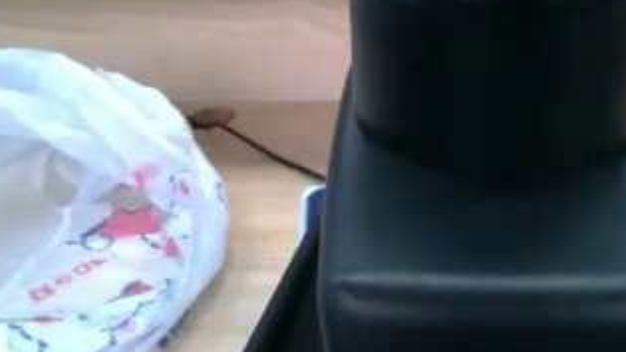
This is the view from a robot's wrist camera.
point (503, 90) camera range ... 0.061 m
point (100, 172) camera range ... 0.539 m
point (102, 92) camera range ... 0.522 m
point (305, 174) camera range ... 0.566 m
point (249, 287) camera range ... 0.442 m
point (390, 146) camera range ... 0.070 m
